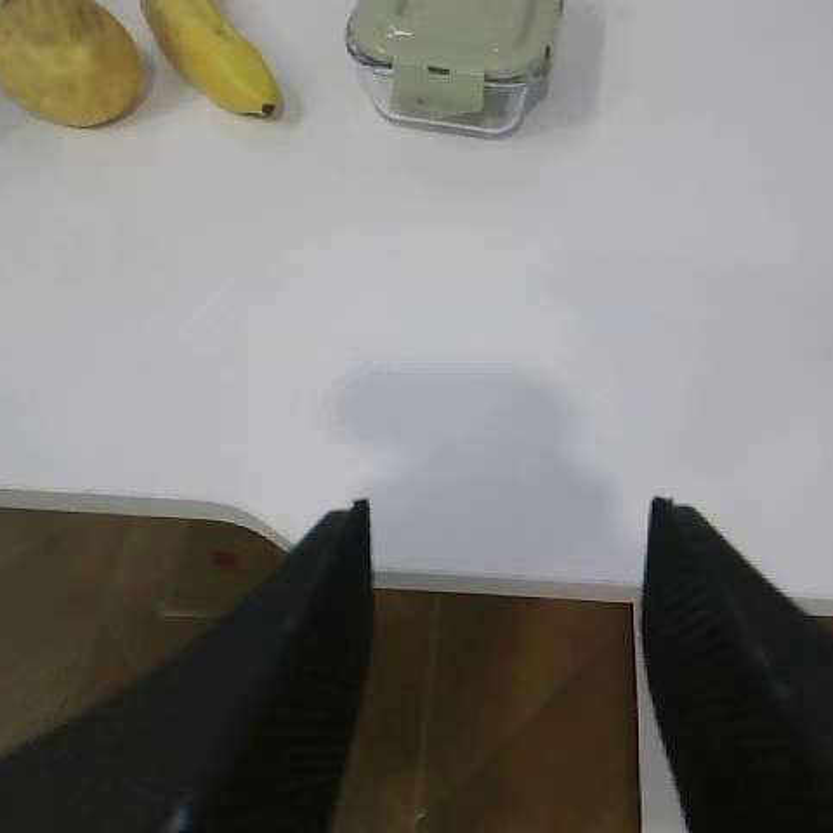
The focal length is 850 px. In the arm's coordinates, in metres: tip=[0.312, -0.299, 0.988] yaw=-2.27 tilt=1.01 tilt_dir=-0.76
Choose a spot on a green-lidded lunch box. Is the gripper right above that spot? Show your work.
Green-lidded lunch box: at (452, 63)
Going straight down, the gripper lands at: (449, 779)
Gap right in the picture ≈ -0.008 m
Gap up in the picture ≈ 0.312 m
Picture right, in the arm's axes = (cos(yaw), sin(yaw)) = (cos(-2.27), sin(-2.27)) = (-0.644, -0.765)
Picture up, in the arm's axes = (-sin(yaw), cos(yaw)) = (0.765, -0.644)
Move = gap right × picture right + gap up × picture up = -0.008 × (-0.644, -0.765) + 0.312 × (0.765, -0.644) = (0.244, -0.195) m
Goal = tip + move = (0.312, -0.299) + (0.244, -0.195) = (0.556, -0.494) m
Length of the move = √(0.244² + (-0.195)²) = 0.312 m
Lined up (within 0.02 m)? 0.312 ≥ 0.02, so no
